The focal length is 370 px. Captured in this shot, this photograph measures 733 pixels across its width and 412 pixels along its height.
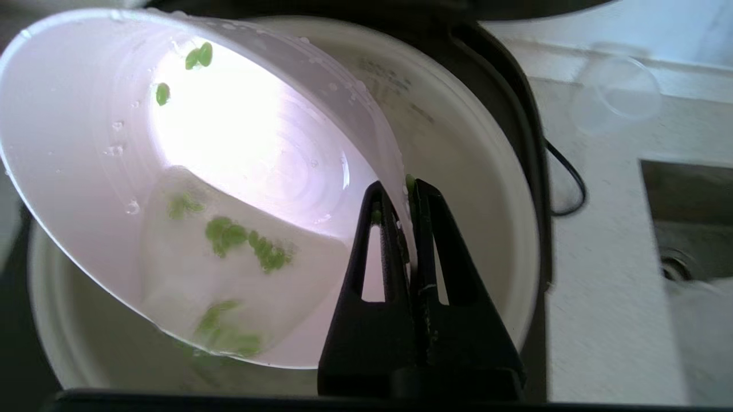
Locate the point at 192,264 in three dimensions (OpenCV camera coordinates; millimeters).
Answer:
(-70, 24, 149)

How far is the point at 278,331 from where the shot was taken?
0.490 feet

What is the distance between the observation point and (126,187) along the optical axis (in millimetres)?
137

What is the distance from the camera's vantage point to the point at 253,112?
139 millimetres

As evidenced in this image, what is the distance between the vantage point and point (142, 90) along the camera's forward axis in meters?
0.126

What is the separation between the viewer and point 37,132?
10.9 centimetres

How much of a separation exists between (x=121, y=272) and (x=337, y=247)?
81mm

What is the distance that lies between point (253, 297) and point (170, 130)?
0.073m

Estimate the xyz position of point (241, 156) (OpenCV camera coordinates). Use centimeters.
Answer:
(-5.0, -1.9, 15.0)

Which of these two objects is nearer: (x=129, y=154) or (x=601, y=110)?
(x=129, y=154)

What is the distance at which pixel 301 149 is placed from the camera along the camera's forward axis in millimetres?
148

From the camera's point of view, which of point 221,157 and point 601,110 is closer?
point 221,157

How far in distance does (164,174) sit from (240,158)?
0.100ft

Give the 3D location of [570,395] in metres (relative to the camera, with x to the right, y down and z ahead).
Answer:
(0.198, 0.185, 0.351)

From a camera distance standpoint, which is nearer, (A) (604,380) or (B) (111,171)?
(B) (111,171)

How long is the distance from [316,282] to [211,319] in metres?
0.043

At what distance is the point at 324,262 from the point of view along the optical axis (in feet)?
0.521

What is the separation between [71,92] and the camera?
4.35 inches

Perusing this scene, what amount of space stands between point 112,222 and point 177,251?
0.025m

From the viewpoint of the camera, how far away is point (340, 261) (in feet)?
0.524

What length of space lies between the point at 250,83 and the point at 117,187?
62 millimetres
